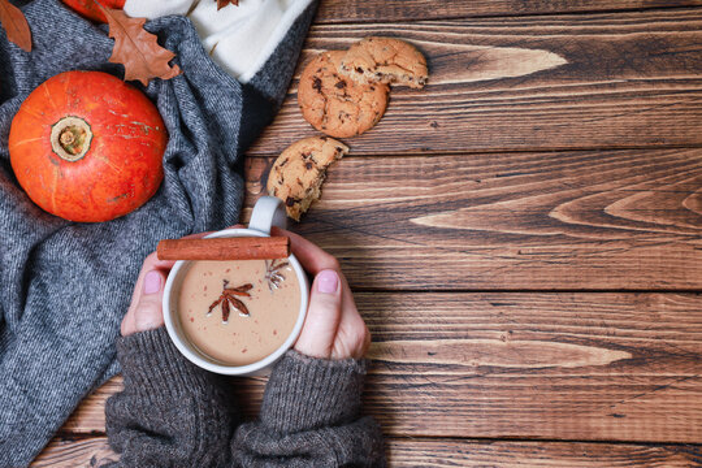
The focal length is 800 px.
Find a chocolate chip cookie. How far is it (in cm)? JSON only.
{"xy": [338, 98], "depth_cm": 59.7}
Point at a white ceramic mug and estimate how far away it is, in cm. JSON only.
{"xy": [176, 277], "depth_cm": 50.8}
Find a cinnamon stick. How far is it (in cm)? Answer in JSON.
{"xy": [225, 248], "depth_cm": 49.2}
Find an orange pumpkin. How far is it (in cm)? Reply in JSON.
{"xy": [87, 146], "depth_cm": 56.2}
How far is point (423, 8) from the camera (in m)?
0.626
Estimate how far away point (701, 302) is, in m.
0.573
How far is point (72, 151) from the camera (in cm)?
56.6
